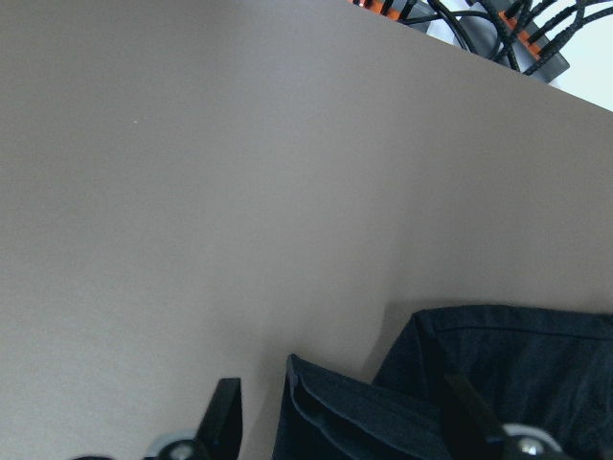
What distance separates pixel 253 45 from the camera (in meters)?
0.29

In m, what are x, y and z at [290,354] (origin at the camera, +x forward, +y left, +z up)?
(0.245, 0.009, -0.067)

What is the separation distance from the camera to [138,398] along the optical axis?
22.5 centimetres

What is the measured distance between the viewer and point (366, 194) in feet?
0.92

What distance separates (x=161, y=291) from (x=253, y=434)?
0.294 ft

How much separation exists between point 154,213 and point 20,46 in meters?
0.13

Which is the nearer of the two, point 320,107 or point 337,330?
point 337,330

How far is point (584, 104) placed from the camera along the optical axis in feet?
1.07

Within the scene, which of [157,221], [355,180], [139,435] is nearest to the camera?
[139,435]

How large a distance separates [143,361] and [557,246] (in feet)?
0.88

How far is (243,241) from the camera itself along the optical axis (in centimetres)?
25.8

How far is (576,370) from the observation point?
286 millimetres

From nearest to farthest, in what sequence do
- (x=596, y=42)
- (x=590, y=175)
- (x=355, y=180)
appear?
(x=355, y=180) < (x=590, y=175) < (x=596, y=42)

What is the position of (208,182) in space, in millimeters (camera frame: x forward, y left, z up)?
(263, 58, 29)

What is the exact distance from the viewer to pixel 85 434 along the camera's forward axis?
0.708ft

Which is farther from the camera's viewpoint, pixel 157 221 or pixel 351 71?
pixel 351 71

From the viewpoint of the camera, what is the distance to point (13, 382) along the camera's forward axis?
0.705ft

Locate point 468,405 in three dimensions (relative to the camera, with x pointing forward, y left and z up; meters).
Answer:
(0.123, -0.045, -0.048)

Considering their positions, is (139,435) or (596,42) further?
(596,42)

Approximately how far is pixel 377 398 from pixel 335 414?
26mm

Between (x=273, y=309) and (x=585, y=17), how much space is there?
0.35 m

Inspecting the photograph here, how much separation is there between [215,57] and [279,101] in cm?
4.9

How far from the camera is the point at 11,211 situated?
0.24 meters
